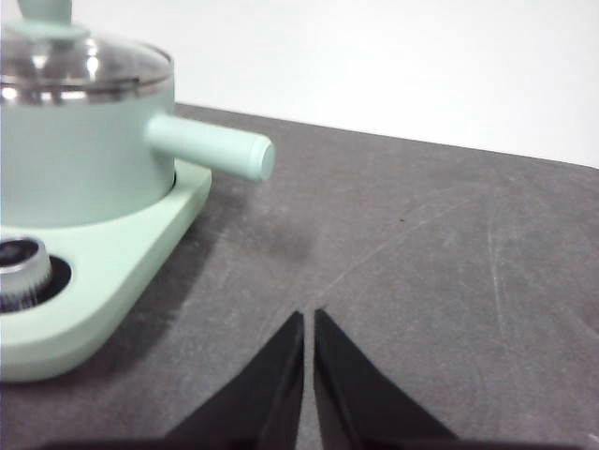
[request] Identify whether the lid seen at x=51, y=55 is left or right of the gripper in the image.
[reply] To grasp the lid seen at x=51, y=55, the jaws have to slide left.
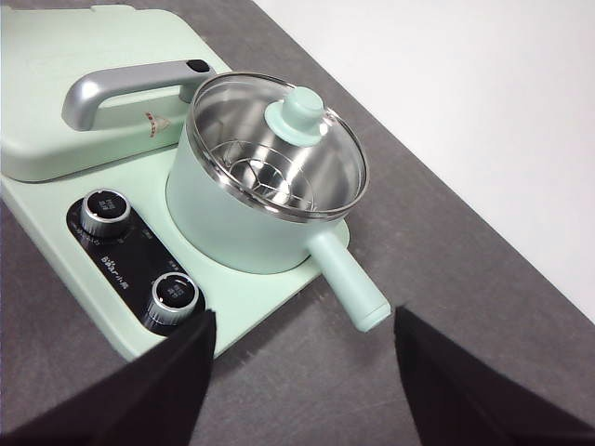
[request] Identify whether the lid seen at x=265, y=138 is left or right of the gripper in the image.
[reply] To grasp the lid seen at x=265, y=138, the jaws have to slide left.
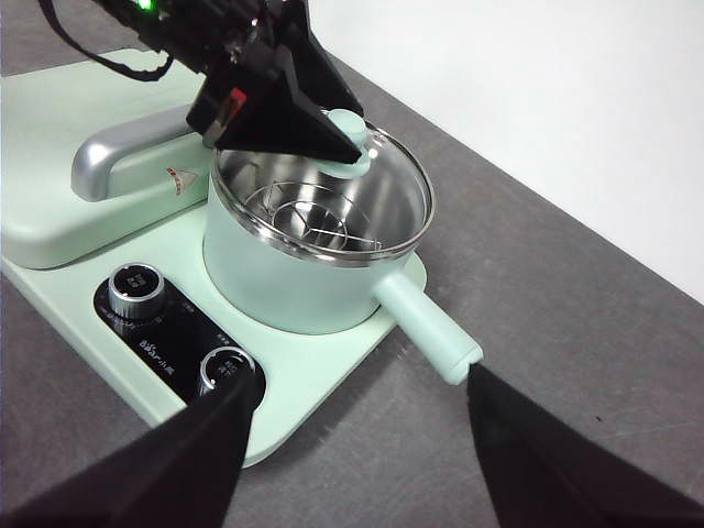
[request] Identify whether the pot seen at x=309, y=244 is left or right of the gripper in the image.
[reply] To grasp the pot seen at x=309, y=244, the jaws have to slide left.
